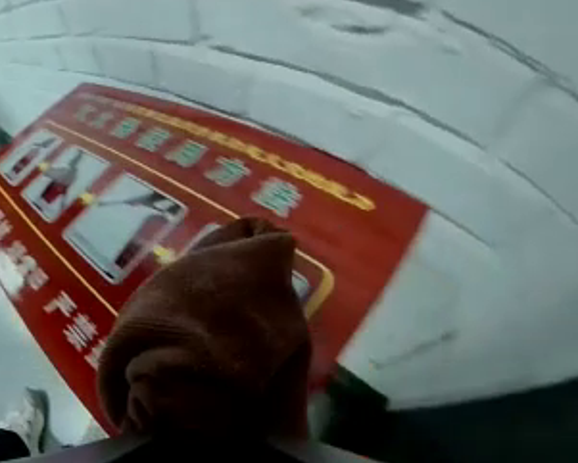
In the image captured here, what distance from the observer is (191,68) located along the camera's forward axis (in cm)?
30.0

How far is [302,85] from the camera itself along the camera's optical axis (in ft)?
0.850

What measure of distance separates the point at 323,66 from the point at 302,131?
0.079 m

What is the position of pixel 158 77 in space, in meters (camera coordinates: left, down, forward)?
(0.153, -0.202, 0.334)

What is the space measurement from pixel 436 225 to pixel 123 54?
1.366ft

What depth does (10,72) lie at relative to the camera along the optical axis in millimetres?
489

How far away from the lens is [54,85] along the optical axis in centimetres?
46.3

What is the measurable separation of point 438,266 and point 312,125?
0.211 metres

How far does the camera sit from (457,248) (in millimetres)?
304

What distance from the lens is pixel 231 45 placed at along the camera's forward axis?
0.832ft

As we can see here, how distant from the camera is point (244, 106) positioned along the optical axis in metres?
0.314

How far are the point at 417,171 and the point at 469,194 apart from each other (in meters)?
0.049

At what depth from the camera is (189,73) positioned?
0.308 m

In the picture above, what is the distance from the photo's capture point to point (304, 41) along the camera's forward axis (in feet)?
0.726

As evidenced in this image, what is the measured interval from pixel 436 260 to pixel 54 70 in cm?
68.4

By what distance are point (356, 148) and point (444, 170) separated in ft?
0.264

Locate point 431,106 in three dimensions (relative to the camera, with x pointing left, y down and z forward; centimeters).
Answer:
(-10.6, -9.3, 21.3)

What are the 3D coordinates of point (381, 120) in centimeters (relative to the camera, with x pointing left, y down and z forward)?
(-7.8, -9.3, 24.7)
